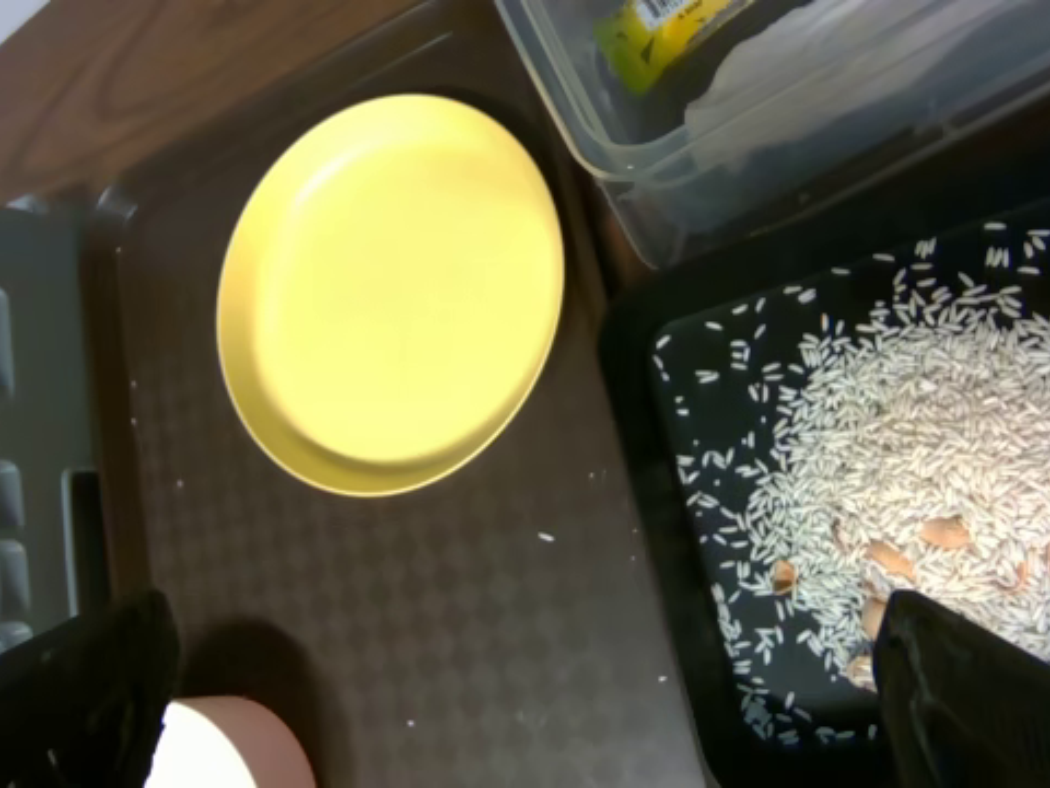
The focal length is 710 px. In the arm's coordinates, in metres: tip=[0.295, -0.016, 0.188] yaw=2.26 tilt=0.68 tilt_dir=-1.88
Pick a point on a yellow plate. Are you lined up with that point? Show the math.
Yellow plate: at (388, 296)
Going straight down, the gripper lands at: (719, 543)
Gap right in the image ≈ -0.148 m
Gap up in the image ≈ 0.110 m
Image right, in the arm's axes = (cos(yaw), sin(yaw)) = (cos(2.26), sin(2.26)) = (-0.636, 0.772)
Image up, in the arm's axes = (-sin(yaw), cos(yaw)) = (-0.772, -0.636)
Move = gap right × image right + gap up × image up = -0.148 × (-0.636, 0.772) + 0.110 × (-0.772, -0.636) = (0.009, -0.184) m
Target = tip + move = (0.295, -0.016) + (0.009, -0.184) = (0.304, -0.200) m
Length of the move = √(0.009² + (-0.184)²) = 0.184 m
Lined up (within 0.02 m)? 0.184 ≥ 0.02, so no
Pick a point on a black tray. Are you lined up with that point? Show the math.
Black tray: at (895, 217)
Going straight down, the gripper lands at: (719, 543)
Gap right in the image ≈ 0.066 m
Gap up in the image ≈ 0.118 m
Image right, in the arm's axes = (cos(yaw), sin(yaw)) = (cos(2.26), sin(2.26)) = (-0.636, 0.772)
Image up, in the arm's axes = (-sin(yaw), cos(yaw)) = (-0.772, -0.636)
Move = gap right × image right + gap up × image up = 0.066 × (-0.636, 0.772) + 0.118 × (-0.772, -0.636) = (-0.133, -0.024) m
Target = tip + move = (0.295, -0.016) + (-0.133, -0.024) = (0.162, -0.040) m
Length of the move = √((-0.133)² + (-0.024)²) = 0.135 m
Lined up (within 0.02 m)? 0.135 ≥ 0.02, so no
